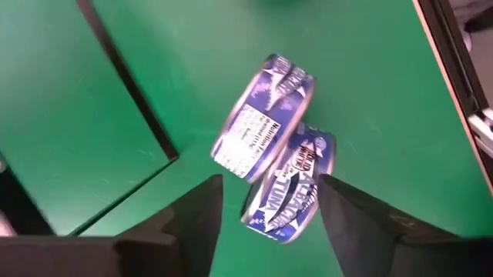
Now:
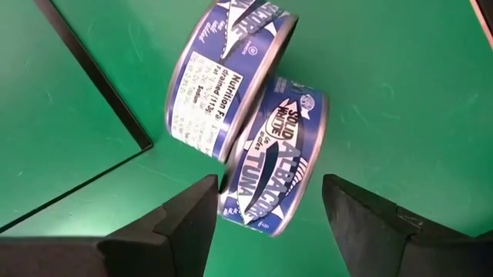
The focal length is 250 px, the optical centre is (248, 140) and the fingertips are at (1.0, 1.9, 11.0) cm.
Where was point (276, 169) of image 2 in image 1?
[296, 192]
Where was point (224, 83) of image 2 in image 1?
[266, 128]
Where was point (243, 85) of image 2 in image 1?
[279, 130]
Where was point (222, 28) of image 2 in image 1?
[267, 88]
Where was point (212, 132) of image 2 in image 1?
[251, 161]
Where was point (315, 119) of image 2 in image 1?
[326, 157]
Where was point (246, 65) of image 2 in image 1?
[283, 117]
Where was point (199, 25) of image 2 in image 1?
[252, 85]
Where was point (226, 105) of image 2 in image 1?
[265, 144]
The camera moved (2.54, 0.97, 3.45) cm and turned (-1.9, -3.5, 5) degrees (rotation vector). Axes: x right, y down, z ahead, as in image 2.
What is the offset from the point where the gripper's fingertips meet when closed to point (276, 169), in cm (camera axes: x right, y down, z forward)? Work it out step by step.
Match in image 1: (296, 192)
Lens distortion: small
Corrected for the turn = (296, 192) rotated by (1.9, 3.5, -5) degrees = (316, 179)
Parallax in x = 316 − 276 = 40 px
Pixels from centre = 316 − 248 = 68 px
Depth = (focal length × move right − pixels from centre × move ahead) ÷ parallax = (250 × 2.54 − 68 × 3.45) ÷ 40 = (635 − 234.6) ÷ 40 = 400.4 ÷ 40 = 10.0 cm
Right of the camera = (x − centre x) × depth ÷ focal length = (276 − 248) × 10.0 ÷ 250 = 1.1 cm
Down from the camera = (y − centre y) × depth ÷ focal length = (169 − 140) × 10.0 ÷ 250 = 1.2 cm
Offset = (right, down, depth) − fingertips = (1.1, 1.2, 10.0) − (1.0, 1.9, 11.0) = (0.1, -0.7, -1.0) cm
If I closed now, would that point be between the fingertips? maybe
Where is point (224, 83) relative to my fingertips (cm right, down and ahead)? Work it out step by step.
Match in image 1: (266, 128)
Lens distortion: small
Corrected for the turn = (266, 128) rotated by (1.9, 3.5, -5) degrees = (280, 117)
Parallax in x = 280 − 224 = 56 px
Pixels from centre = 280 − 248 = 32 px
Depth = (focal length × move right − pixels from centre × move ahead) ÷ parallax = (250 × 2.54 − 32 × 3.45) ÷ 56 = (635 − 110.4) ÷ 56 = 524.6 ÷ 56 = 9.4 cm
Right of the camera = (x − centre x) × depth ÷ focal length = (224 − 248) × 9.4 ÷ 250 = -0.9 cm
Down from the camera = (y − centre y) × depth ÷ focal length = (83 − 140) × 9.4 ÷ 250 = -2.1 cm
Offset = (right, down, depth) − fingertips = (-0.9, -2.1, 9.4) − (1.0, 1.9, 11.0) = (-1.9, -4.0, -1.6) cm
If I closed now, would that point be between the fingertips? no
